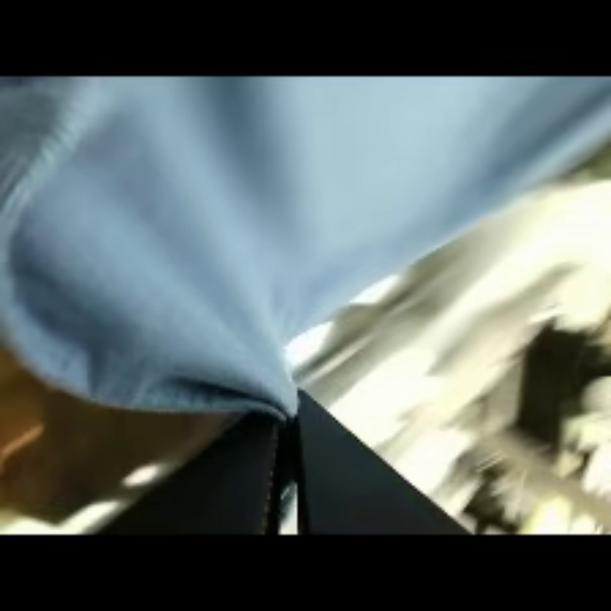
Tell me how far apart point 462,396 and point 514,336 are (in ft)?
0.429

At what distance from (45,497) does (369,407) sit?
0.925 ft

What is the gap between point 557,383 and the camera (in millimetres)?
718

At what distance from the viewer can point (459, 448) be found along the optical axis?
27.26 inches

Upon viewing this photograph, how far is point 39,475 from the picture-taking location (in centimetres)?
29.9

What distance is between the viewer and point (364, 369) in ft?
1.658

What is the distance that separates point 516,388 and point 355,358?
33.1 cm

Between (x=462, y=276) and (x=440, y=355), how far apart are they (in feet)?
0.249

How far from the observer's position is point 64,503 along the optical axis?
1.024 feet

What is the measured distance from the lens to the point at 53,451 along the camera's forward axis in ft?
0.987

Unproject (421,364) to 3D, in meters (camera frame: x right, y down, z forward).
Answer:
(0.120, 0.042, 0.578)

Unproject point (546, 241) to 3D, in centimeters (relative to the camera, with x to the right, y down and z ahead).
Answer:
(30.2, -8.6, 75.4)

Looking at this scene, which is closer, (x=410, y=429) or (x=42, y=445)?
(x=42, y=445)

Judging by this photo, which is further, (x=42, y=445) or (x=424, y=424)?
(x=424, y=424)

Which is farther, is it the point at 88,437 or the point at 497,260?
the point at 497,260

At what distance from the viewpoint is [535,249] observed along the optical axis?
0.734 metres

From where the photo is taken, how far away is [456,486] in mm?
705

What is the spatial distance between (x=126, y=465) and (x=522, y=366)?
53.4cm

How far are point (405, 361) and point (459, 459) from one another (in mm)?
198

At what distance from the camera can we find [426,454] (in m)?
0.626

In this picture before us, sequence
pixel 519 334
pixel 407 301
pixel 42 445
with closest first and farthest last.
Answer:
pixel 42 445 → pixel 407 301 → pixel 519 334

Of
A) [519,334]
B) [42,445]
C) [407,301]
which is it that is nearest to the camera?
[42,445]

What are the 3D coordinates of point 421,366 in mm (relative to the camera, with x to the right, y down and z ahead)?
(121, 45, 579)
